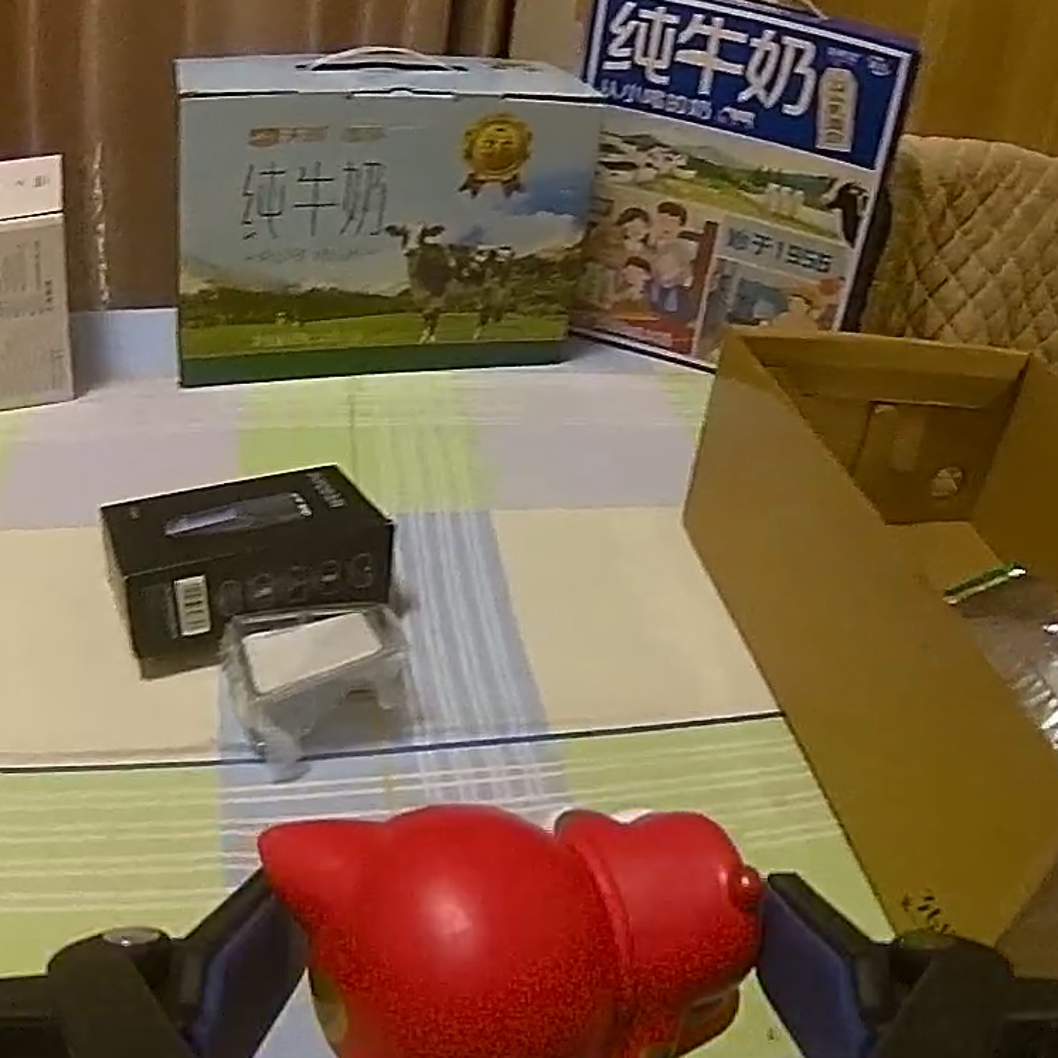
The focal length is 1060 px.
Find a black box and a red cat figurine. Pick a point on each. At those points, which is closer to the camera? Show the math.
Black box: at (213, 557), depth ≈ 45.8 cm
Red cat figurine: at (489, 959), depth ≈ 12.0 cm
Depths: 12.0 < 45.8
Closer to the camera: red cat figurine
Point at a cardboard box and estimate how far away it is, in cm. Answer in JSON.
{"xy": [843, 486], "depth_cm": 43.5}
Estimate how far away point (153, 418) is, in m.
0.641
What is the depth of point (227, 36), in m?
1.341
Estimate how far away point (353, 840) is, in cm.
14.1
